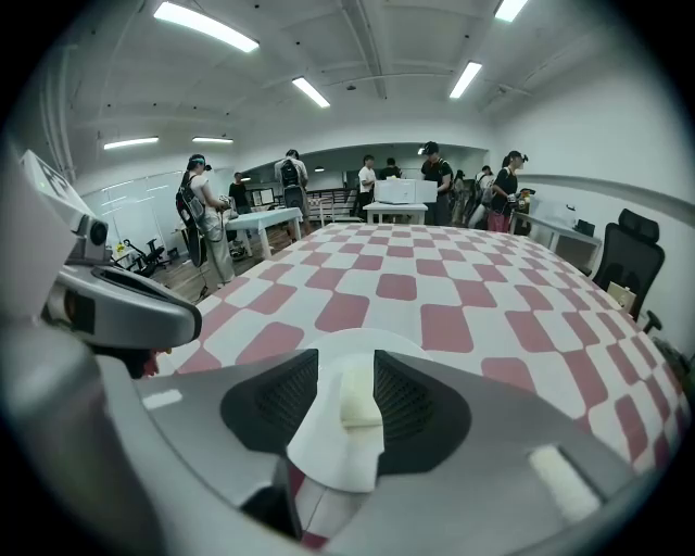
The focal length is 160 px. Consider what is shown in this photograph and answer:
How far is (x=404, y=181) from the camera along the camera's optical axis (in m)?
1.501

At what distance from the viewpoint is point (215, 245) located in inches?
61.62

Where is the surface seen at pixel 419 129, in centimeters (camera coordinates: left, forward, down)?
(-179.1, 314.1, -360.2)

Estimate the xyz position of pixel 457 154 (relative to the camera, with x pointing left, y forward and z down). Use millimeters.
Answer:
(-3223, 3678, -3498)

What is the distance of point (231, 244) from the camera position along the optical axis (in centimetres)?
334.5

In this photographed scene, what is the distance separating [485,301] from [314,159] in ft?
19.599

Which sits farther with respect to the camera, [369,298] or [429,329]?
[369,298]

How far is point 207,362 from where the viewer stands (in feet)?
0.512

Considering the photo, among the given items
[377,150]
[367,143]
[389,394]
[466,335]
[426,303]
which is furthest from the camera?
[377,150]

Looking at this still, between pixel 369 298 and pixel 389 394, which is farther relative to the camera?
pixel 369 298

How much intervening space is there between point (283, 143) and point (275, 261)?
5434 millimetres

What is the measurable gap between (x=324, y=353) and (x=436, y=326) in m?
0.146

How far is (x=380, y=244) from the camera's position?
0.491 meters

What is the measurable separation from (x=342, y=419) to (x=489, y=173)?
4.072m

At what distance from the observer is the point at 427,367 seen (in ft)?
0.214

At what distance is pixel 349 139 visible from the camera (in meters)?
3.670

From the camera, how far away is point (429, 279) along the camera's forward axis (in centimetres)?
29.8

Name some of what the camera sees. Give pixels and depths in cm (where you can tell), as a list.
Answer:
- food [358, 400]: 12.2 cm
- plate [323, 438]
